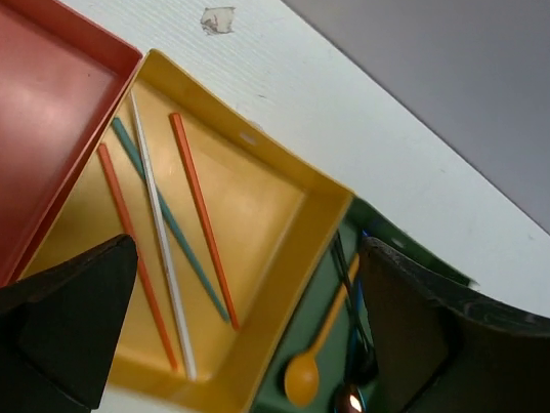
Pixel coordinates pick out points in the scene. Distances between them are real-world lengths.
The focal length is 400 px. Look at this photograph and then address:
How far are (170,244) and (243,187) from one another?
7.7 centimetres

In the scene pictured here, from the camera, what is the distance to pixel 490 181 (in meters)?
0.507

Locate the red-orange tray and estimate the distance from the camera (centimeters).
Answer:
(12, 104), 25.5 centimeters

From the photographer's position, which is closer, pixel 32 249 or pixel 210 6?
pixel 32 249

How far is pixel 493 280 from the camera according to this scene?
530 millimetres

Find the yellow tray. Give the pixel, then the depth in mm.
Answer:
[299,278], 322 mm

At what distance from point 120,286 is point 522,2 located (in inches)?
11.17

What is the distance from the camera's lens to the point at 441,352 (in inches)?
3.22

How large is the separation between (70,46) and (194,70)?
0.089 metres

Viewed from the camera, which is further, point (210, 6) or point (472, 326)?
point (210, 6)

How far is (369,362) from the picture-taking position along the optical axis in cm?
42.5

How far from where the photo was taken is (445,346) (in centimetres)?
8.1

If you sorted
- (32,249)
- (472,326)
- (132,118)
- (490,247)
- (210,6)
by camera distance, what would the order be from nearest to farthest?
(472,326) < (32,249) < (132,118) < (210,6) < (490,247)

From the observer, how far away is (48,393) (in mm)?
88

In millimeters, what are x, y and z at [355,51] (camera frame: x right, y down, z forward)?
(75, -144, 374)

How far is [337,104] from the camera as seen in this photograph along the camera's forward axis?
0.384m

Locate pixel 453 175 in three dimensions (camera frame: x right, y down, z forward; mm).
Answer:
(207, -36, 473)

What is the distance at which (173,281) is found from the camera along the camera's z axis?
12.32 inches

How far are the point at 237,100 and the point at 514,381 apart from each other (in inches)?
11.98
